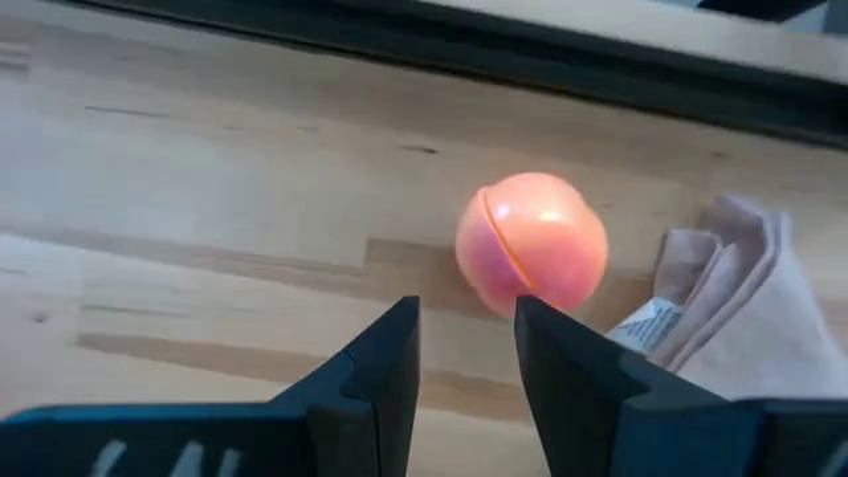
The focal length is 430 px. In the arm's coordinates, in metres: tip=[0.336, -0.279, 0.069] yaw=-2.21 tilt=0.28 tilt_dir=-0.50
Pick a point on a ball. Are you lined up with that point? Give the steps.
Ball: at (533, 245)
Spot straight below the gripper: (465, 281)
Error right in the image ≈ 0.022 m
Error up in the image ≈ 0.014 m
Image right, in the arm's axes = (cos(yaw), sin(yaw)) = (cos(-2.21), sin(-2.21)) = (-0.597, -0.803)
Image up, in the arm's axes = (-sin(yaw), cos(yaw)) = (0.803, -0.597)
Move = error right × image right + error up × image up = 0.022 × (-0.597, -0.803) + 0.014 × (0.803, -0.597) = (-0.002, -0.026) m
Target = tip + move = (0.336, -0.279) + (-0.002, -0.026) = (0.334, -0.305) m
Distance to move = √((-0.002)² + (-0.026)²) = 0.026 m
Lined up (within 0.02 m)? 0.026 ≥ 0.02, so no
